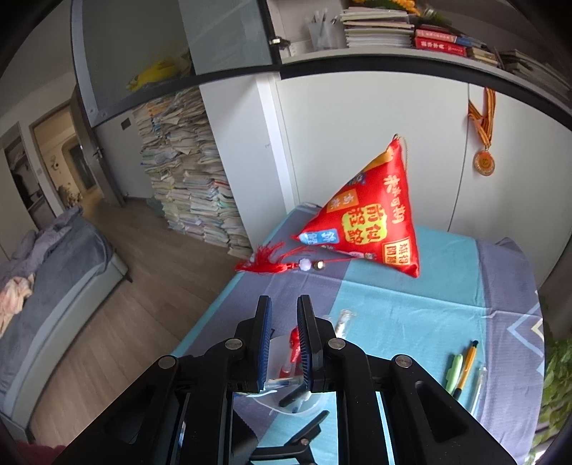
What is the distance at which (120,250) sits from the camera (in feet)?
5.15

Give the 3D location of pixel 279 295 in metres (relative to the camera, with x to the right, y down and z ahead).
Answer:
(-0.008, 0.080, 0.342)

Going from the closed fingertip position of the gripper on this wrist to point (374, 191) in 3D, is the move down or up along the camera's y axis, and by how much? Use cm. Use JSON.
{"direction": "up", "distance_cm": 10.9}

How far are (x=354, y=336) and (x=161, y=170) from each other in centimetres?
137.6

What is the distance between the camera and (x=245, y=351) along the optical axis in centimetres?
7.4

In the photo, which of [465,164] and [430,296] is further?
[465,164]

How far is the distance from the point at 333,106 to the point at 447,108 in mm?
303

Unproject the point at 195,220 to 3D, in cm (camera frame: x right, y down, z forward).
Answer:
(-55.8, -14.9, 130.7)

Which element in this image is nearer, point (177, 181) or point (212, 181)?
point (212, 181)

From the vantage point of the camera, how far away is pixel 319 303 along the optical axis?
31.8 centimetres

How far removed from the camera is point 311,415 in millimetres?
198

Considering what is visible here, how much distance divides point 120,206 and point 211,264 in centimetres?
241.1

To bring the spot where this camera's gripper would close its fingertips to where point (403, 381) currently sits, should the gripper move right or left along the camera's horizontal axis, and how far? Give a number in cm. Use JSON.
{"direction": "right", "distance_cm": 3.7}

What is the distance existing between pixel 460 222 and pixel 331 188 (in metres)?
0.43

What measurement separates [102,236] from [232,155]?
1.05 m

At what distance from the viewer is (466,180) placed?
0.42 m

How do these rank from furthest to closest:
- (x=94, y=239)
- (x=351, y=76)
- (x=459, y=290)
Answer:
(x=94, y=239), (x=351, y=76), (x=459, y=290)

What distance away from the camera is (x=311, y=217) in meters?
0.48

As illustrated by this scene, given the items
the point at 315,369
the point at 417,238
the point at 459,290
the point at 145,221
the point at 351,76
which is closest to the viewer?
the point at 315,369

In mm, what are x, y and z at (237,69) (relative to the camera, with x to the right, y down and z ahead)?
(-105, -398, 378)

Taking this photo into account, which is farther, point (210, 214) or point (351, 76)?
point (210, 214)

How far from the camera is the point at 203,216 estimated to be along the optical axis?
122.7cm

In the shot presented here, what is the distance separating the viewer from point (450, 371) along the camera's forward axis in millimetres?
182

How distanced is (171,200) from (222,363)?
59.17 inches

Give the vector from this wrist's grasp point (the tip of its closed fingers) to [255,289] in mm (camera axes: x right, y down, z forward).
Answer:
(-48, 39, 228)

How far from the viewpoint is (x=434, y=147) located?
42.3 cm

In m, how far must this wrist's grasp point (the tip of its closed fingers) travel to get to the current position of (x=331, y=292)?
0.21
